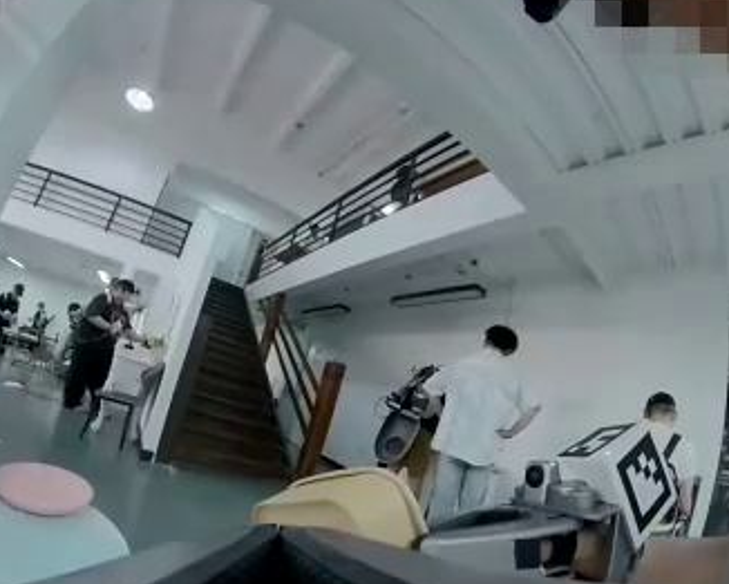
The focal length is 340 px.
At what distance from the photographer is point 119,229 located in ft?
16.038

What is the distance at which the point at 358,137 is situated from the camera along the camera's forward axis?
5806 millimetres

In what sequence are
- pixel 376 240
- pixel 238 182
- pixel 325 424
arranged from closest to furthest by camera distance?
pixel 325 424
pixel 376 240
pixel 238 182

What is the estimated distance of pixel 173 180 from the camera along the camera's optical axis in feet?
17.813

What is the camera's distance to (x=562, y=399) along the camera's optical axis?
2631mm

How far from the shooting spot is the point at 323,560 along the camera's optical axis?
7.3 cm

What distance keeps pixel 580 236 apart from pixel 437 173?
1596mm

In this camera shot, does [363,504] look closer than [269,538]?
No

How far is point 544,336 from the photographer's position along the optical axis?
2.981 m

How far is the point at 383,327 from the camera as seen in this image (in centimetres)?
429.1

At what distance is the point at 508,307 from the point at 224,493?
302.8 cm

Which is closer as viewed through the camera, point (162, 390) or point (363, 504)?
point (363, 504)

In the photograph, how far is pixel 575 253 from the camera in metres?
2.803

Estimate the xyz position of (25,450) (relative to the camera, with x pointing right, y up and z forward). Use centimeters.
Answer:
(-208.0, -92.1, 127.2)

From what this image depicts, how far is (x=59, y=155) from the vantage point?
4230 millimetres

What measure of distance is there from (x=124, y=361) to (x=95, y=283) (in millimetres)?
3336

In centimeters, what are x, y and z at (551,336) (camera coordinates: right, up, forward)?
(165.9, -34.1, 293.5)

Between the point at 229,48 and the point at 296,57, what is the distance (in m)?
0.973

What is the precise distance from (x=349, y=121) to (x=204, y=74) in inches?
96.23

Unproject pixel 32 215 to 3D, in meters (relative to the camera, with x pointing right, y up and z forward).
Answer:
(-5.350, 1.600, 4.011)

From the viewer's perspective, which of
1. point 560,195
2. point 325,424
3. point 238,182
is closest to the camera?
point 560,195

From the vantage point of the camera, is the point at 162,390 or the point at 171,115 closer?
the point at 162,390

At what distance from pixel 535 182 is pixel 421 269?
1.846 metres
